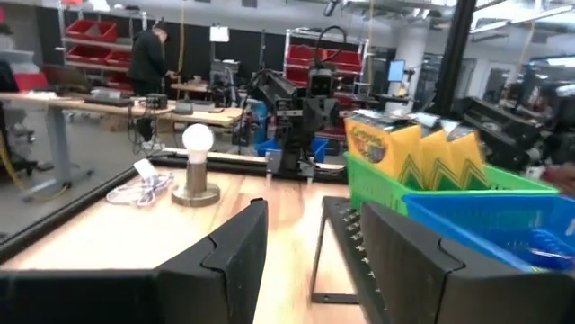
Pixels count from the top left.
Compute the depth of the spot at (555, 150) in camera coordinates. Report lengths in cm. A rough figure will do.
about 73 cm
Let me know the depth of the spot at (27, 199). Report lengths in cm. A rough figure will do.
about 222 cm
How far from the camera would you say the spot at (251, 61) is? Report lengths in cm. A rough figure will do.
about 416 cm
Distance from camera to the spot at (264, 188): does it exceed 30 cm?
yes
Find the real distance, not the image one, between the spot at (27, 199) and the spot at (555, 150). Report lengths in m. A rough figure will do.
about 3.10 m
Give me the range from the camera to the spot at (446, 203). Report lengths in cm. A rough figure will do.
about 21 cm
